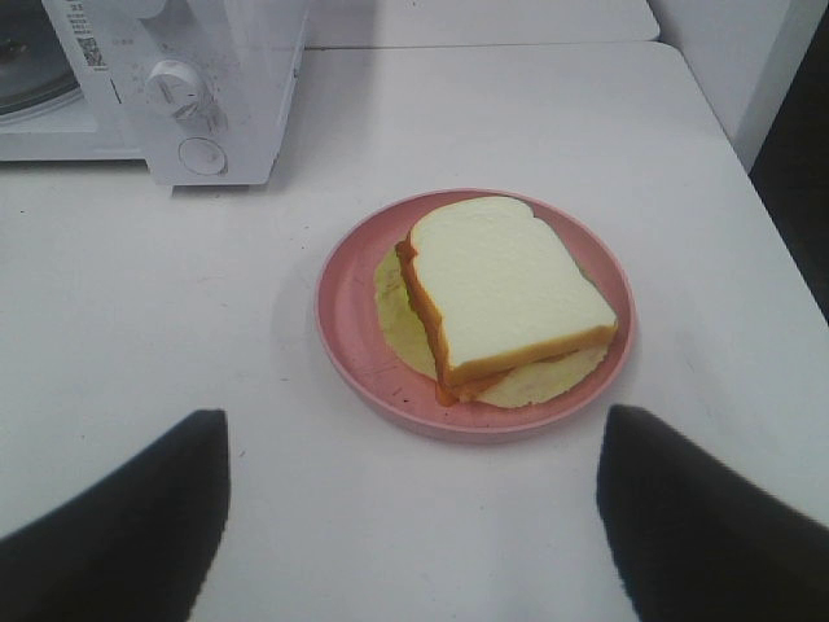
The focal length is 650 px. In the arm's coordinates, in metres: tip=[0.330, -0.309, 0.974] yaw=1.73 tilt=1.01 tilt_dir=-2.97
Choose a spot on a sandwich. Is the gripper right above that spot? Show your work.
Sandwich: pixel (505, 292)
Going straight down, the gripper lands: below the image
Error right in the image ≈ 0.060 m
Error up in the image ≈ 0.190 m
Image right, in the arm's axes = (cos(yaw), sin(yaw)) = (cos(1.73), sin(1.73)) = (-0.159, 0.987)
Image up, in the arm's axes = (-sin(yaw), cos(yaw)) = (-0.987, -0.159)
Move = error right × image right + error up × image up = 0.060 × (-0.159, 0.987) + 0.190 × (-0.987, -0.159) = (-0.197, 0.029) m
New position = tip + move = (0.330, -0.309) + (-0.197, 0.029) = (0.133, -0.280) m
Distance to move = √((-0.197)² + 0.029²) = 0.199 m
Lined up (within 0.02 m)? 0.199 ≥ 0.02, so no
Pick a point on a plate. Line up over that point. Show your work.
Plate: pixel (343, 312)
Going straight down, the gripper lands: below the image
Error right in the image ≈ -0.045 m
Error up in the image ≈ 0.209 m
Image right, in the arm's axes = (cos(yaw), sin(yaw)) = (cos(1.73), sin(1.73)) = (-0.159, 0.987)
Image up, in the arm's axes = (-sin(yaw), cos(yaw)) = (-0.987, -0.159)
Move = error right × image right + error up × image up = -0.045 × (-0.159, 0.987) + 0.209 × (-0.987, -0.159) = (-0.199, -0.078) m
New position = tip + move = (0.330, -0.309) + (-0.199, -0.078) = (0.131, -0.387) m
Distance to move = √((-0.199)² + (-0.078)²) = 0.214 m
Lined up before moving (within 0.02 m)? 0.214 ≥ 0.02, so no
